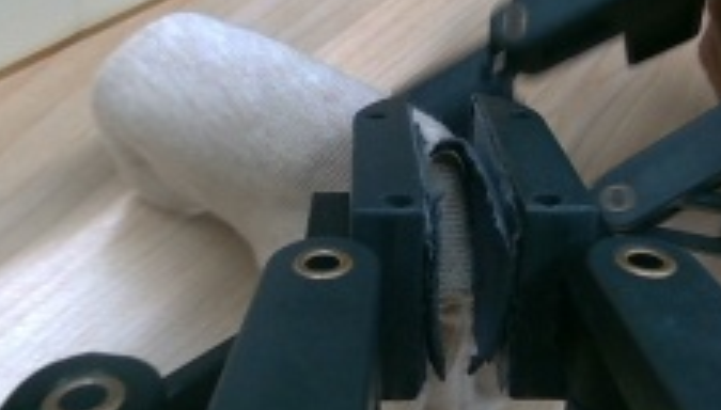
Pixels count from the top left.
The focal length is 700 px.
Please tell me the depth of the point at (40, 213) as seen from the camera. 14.9cm
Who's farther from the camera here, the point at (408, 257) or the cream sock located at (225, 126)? the cream sock located at (225, 126)
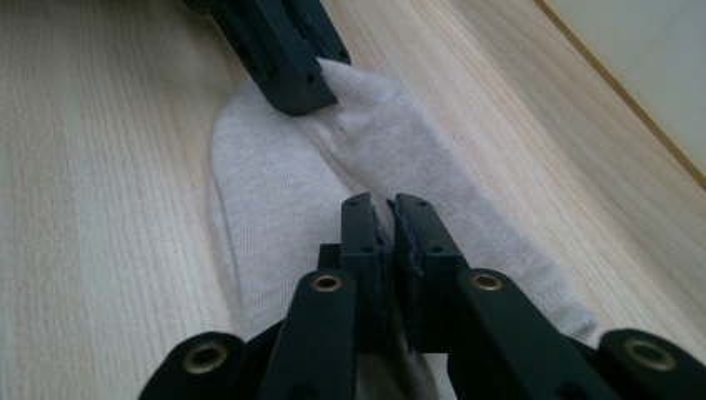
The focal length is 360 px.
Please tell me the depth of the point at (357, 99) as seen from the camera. 10.7cm
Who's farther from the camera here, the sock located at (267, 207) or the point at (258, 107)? the point at (258, 107)
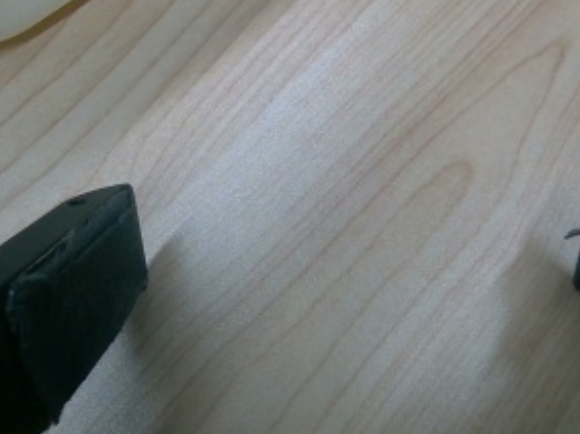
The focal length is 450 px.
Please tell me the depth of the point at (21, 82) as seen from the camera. 12.0cm
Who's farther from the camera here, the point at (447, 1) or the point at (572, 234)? the point at (447, 1)
